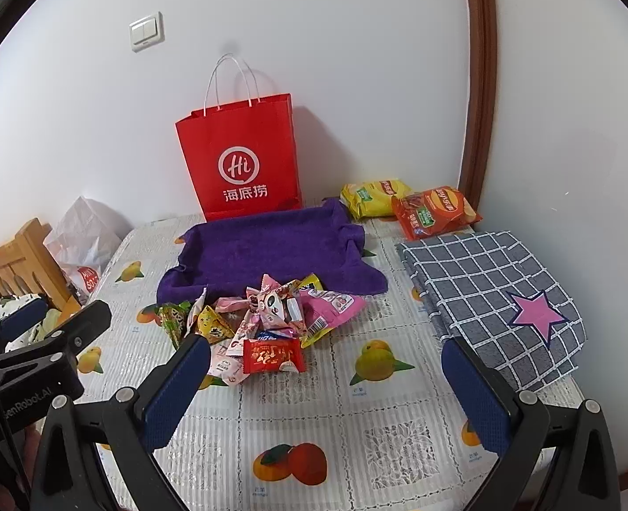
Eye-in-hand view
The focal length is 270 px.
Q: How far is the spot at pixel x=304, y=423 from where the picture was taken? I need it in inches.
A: I'd say 10.9in.
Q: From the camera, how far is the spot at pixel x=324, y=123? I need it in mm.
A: Roughly 594mm from the viewpoint.
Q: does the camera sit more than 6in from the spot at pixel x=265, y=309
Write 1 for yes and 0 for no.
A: 1
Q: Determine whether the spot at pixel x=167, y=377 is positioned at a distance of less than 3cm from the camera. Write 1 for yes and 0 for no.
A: 0
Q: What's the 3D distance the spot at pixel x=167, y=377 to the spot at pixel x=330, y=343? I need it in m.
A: Estimated: 0.312m.
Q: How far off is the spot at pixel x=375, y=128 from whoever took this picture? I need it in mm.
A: Roughly 607mm.
